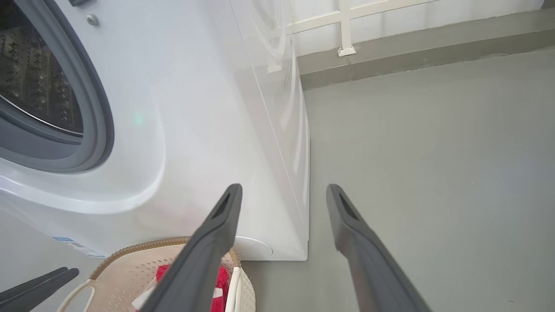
How far does the camera sit from the surface at (363,43)? (Unit: centimeters) Format: JSON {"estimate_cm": 93.8}
Find out if the surface at (276,85) is farther than 10 centimeters from the camera
Format: JSON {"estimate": true}
Determine the additional camera distance of the surface at (339,30) over the surface at (432,196). (Unit: centimeters) Format: JSON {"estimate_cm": 45.3}
